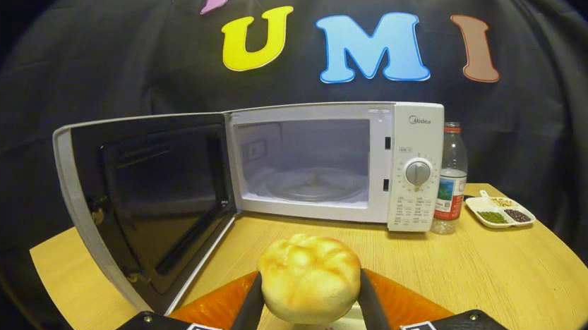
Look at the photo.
<question>Tell me how far it is between the round bread bun at pixel 310,278 and the spot at pixel 277,95.</question>
<answer>From the round bread bun at pixel 310,278 to the spot at pixel 277,95 it is 0.722 m.</answer>
<question>Work out how far the round bread bun at pixel 310,278 is from the camera's viewpoint.</question>
<answer>The round bread bun at pixel 310,278 appears at a camera distance of 0.111 m.</answer>
<question>Does the spot at pixel 246,146 lie farther from the camera than the spot at pixel 442,175?</question>
<answer>Yes</answer>
<question>am i right that the spot at pixel 277,95 is further from camera than the spot at pixel 350,280</question>
<answer>Yes</answer>
<question>The spot at pixel 373,130 or the spot at pixel 496,146: which one is nearer the camera?</question>
<answer>For the spot at pixel 373,130 versus the spot at pixel 496,146, closer to the camera is the spot at pixel 373,130.</answer>
<question>distance from camera to the spot at pixel 267,174?</question>
<answer>The scene depth at the spot at pixel 267,174 is 0.483 m.</answer>
